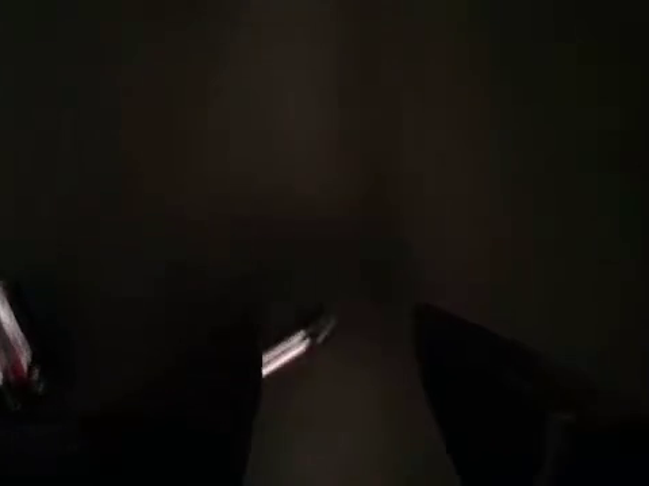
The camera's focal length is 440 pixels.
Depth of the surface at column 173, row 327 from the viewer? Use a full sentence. Looking through the camera, the surface at column 173, row 327 is about 174 millimetres away.
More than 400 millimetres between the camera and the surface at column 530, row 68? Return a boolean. false
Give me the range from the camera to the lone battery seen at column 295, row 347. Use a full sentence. The estimated depth of the lone battery seen at column 295, row 347 from the camera is 177 millimetres.
